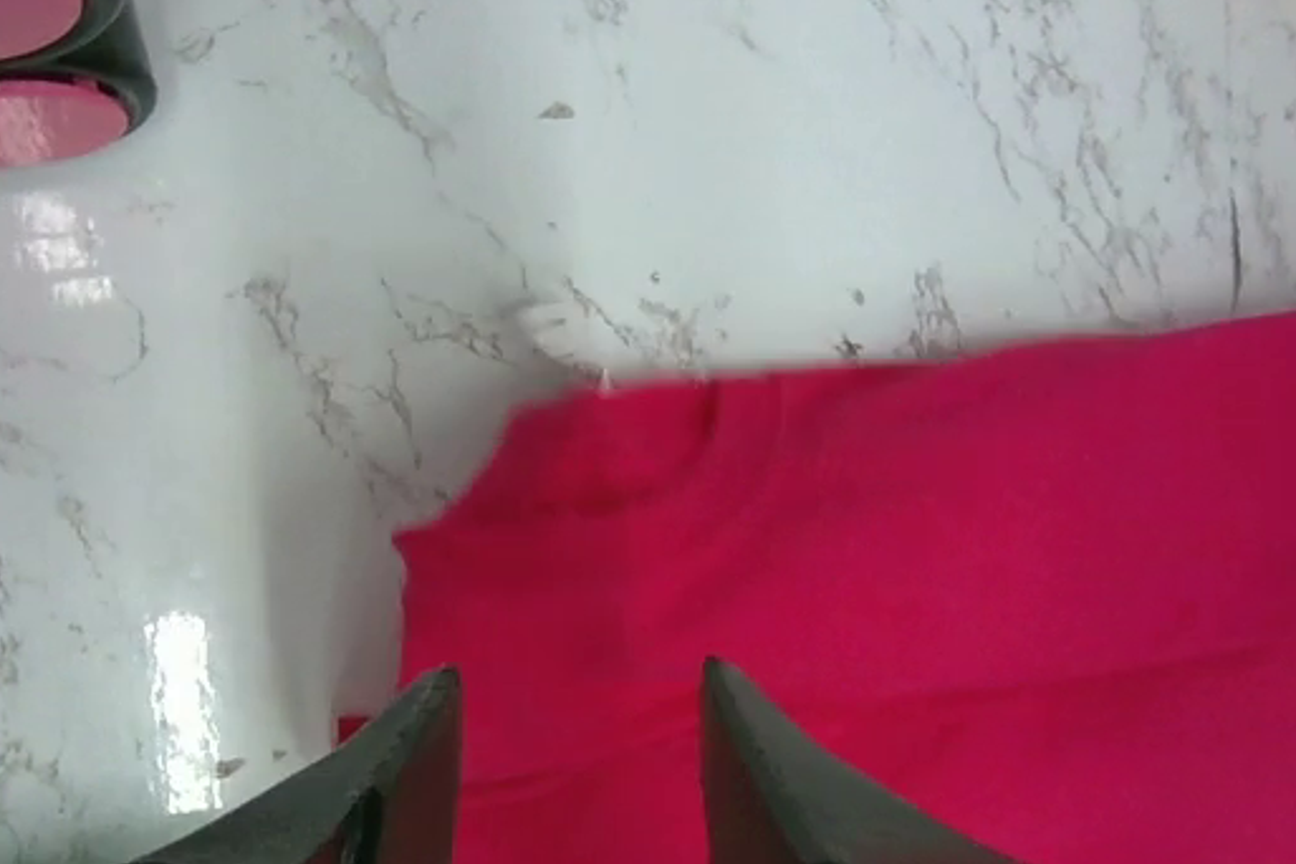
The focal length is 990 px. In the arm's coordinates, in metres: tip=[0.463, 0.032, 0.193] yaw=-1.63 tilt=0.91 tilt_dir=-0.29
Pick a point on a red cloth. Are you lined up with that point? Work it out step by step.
Red cloth: pixel (1059, 584)
Spot straight below the gripper: (436, 625)
Gap right in the picture ≈ 0.219 m
Gap up in the picture ≈ 0.010 m
Picture right, in the arm's axes = (cos(yaw), sin(yaw)) = (cos(-1.63), sin(-1.63)) = (-0.059, -0.998)
Picture up, in the arm's axes = (-sin(yaw), cos(yaw)) = (0.998, -0.059)
Move = gap right × picture right + gap up × picture up = 0.219 × (-0.059, -0.998) + 0.010 × (0.998, -0.059) = (-0.003, -0.219) m
Target = tip + move = (0.463, 0.032) + (-0.003, -0.219) = (0.460, -0.187) m
Length of the move = √((-0.003)² + (-0.219)²) = 0.219 m
Lined up (within 0.02 m)? 0.219 ≥ 0.02, so no
